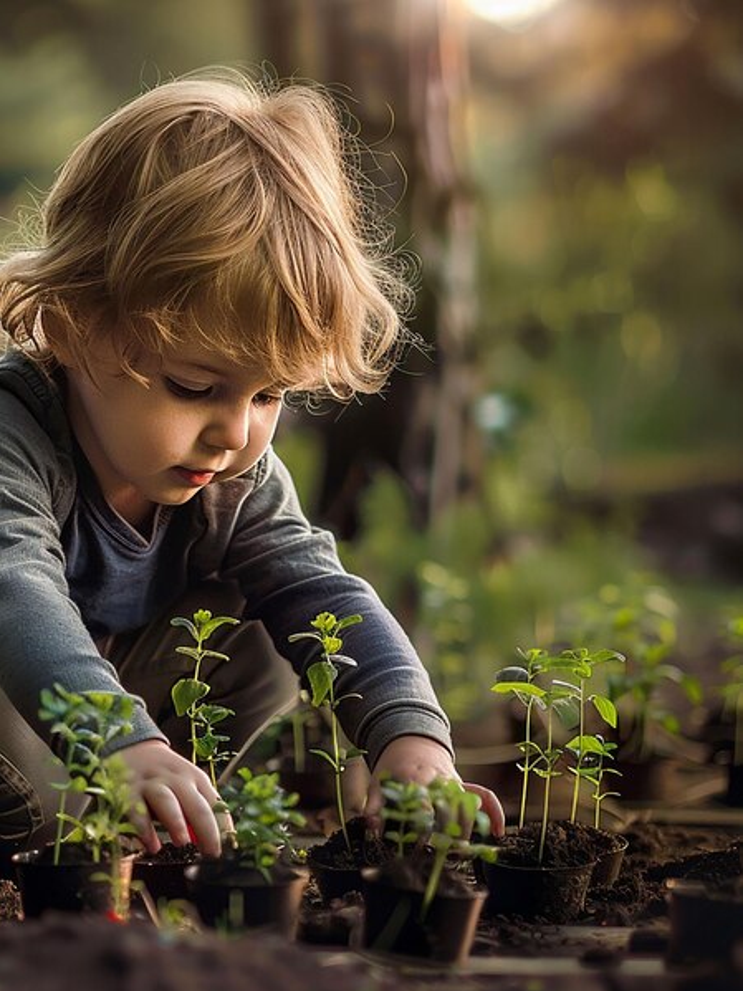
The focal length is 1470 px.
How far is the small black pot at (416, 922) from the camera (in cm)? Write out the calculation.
Edges: (362, 917), (480, 917)
True size: about 15.6 cm
Apparent size = 480 - 362 = 118 px
Distance = focal length * true size / apparent size = 1470 * 15.6 / 118 = 194.3 cm
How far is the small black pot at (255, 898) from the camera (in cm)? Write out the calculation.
Edges: (188, 888), (302, 904)
True size: about 15.4 cm
Apparent size = sqrt((302 - 188)^2 + (904 - 888)^2) = 115 px
Distance = focal length * true size / apparent size = 1470 * 15.4 / 115 = 196.9 cm
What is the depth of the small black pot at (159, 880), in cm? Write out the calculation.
Edges: (133, 880), (188, 880)
True size: about 9.2 cm
Apparent size = 188 - 133 = 55 px
Distance = focal length * true size / apparent size = 1470 * 9.2 / 55 = 245.9 cm
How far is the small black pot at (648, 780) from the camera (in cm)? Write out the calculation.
Edges: (614, 780), (677, 780)
True size: about 14.9 cm
Apparent size = 677 - 614 = 63 px
Distance = focal length * true size / apparent size = 1470 * 14.9 / 63 = 347.7 cm
